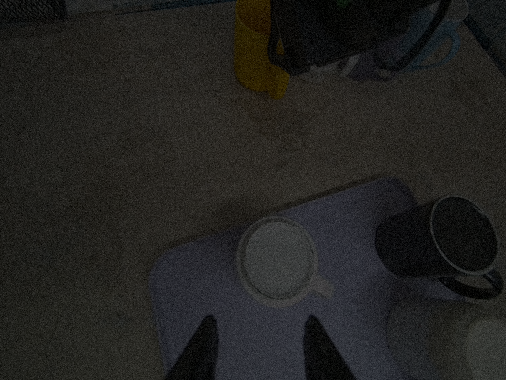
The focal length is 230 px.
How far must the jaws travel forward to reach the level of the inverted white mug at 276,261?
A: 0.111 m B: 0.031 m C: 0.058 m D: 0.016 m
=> A: 0.111 m
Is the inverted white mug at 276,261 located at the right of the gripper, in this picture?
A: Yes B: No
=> A: Yes
